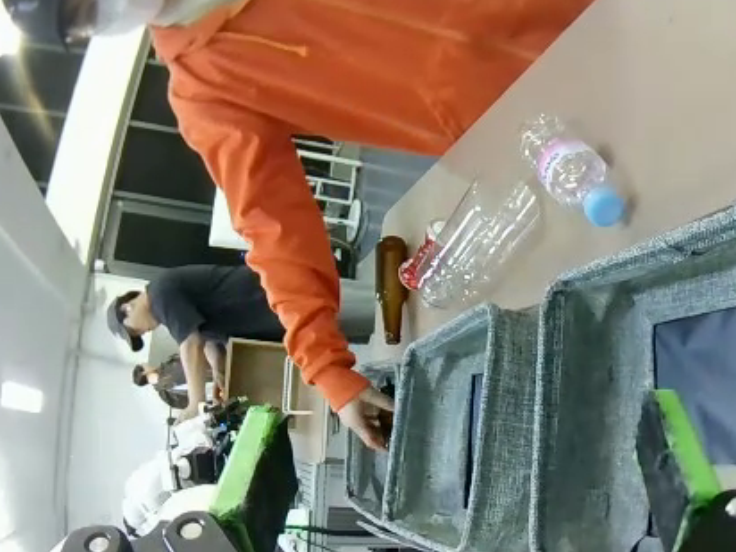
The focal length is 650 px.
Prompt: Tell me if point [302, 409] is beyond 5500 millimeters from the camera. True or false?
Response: False.

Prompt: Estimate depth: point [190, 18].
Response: About 79.4 centimeters.

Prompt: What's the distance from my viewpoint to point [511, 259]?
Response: About 73.2 centimeters.

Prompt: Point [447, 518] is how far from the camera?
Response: About 72.3 centimeters.

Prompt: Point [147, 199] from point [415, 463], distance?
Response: About 529.3 centimeters.

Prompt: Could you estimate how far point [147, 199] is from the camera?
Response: About 556.7 centimeters.

